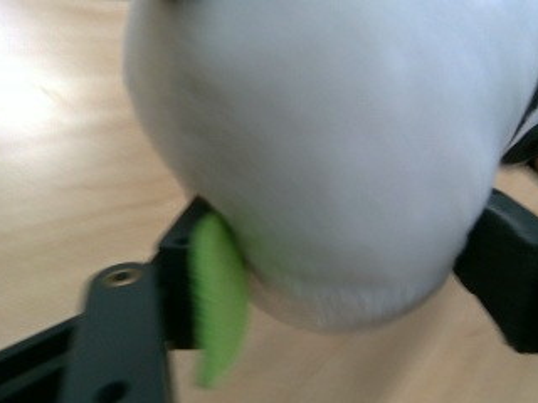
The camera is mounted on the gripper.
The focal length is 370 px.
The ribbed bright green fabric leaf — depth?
3 inches

